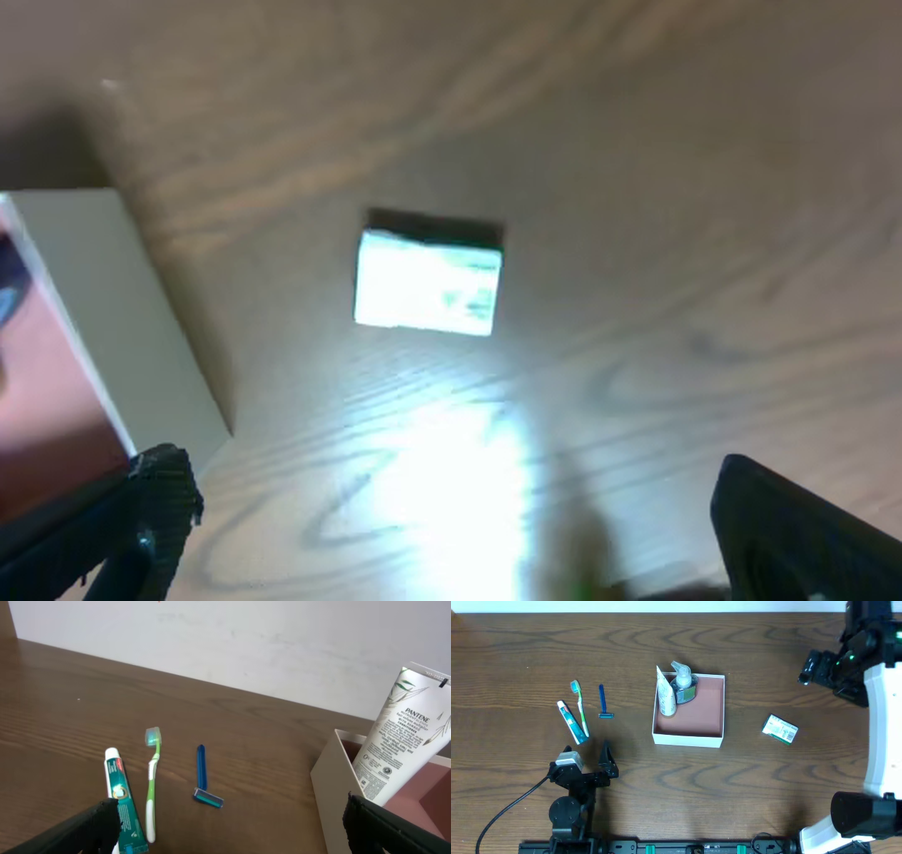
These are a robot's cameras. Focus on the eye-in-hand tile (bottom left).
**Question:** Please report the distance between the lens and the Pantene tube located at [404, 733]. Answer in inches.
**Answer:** 9.1 in.

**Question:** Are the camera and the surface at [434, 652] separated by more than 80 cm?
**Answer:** No.

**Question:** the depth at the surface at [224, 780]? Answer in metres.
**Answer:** 0.340 m.

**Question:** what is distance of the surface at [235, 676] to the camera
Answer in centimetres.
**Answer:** 60.2 cm.

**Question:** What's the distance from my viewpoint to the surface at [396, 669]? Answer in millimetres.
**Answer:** 558 mm.

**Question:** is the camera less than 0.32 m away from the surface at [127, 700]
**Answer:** No.

